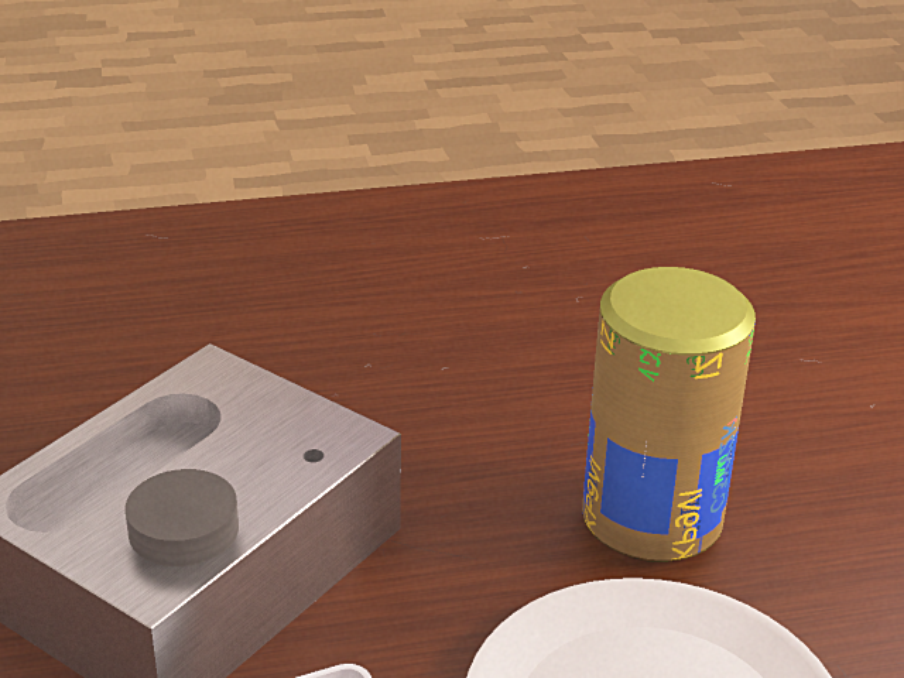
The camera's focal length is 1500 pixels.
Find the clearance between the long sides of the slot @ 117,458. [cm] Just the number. 4
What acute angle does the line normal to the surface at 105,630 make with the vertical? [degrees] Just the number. 90
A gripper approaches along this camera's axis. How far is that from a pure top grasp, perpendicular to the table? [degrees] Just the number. 56
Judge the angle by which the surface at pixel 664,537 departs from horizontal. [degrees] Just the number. 90
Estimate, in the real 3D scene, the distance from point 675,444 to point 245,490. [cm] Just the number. 18
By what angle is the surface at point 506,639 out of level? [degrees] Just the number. 24
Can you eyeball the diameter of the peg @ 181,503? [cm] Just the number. 4
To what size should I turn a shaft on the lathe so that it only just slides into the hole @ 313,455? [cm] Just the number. 1
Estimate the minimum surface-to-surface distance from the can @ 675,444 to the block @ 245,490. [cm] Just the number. 9
